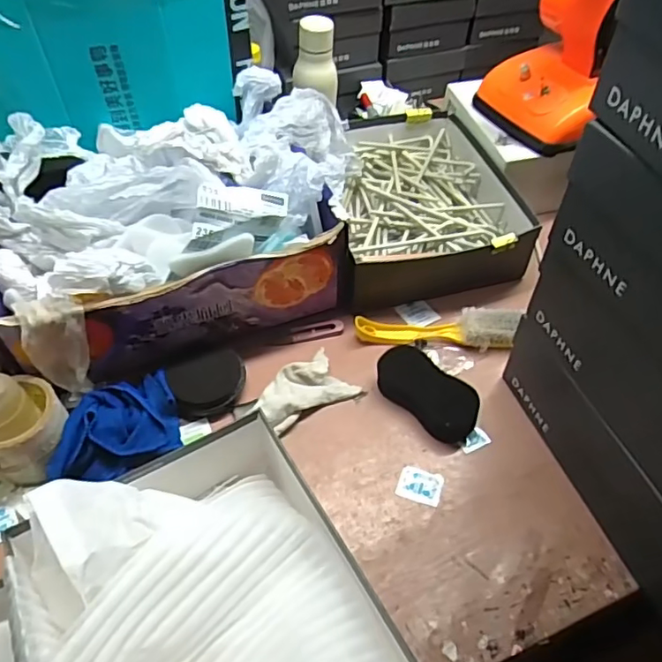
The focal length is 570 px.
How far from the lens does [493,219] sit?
0.831m

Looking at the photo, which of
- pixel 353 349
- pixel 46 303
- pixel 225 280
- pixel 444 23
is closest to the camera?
pixel 46 303

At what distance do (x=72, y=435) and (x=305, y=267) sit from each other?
1.016 feet

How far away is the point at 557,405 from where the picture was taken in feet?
1.954

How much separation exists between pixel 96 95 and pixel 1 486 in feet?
1.553

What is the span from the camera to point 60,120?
0.726m

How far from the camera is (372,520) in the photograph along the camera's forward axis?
0.589 m

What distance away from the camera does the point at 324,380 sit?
685 millimetres

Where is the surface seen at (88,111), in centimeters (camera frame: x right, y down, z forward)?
(-30.7, -27.8, 72.6)

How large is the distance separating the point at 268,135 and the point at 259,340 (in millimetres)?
257

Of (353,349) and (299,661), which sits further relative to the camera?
(353,349)

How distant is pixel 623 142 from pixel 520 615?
1.364 feet

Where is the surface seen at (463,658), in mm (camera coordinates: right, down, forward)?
(118, 290, 508)

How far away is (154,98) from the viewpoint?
734 millimetres

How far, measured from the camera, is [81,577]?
16.64 inches

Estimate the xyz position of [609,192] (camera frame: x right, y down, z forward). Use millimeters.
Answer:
(206, -102, 423)

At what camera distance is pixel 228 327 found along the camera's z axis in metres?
0.696

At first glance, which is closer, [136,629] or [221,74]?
[136,629]

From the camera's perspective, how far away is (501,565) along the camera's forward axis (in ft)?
1.814

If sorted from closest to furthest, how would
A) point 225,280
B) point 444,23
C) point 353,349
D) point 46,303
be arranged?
point 46,303, point 225,280, point 353,349, point 444,23

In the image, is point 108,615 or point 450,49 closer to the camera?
point 108,615

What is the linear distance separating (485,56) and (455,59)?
57 millimetres

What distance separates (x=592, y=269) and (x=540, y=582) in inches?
11.80
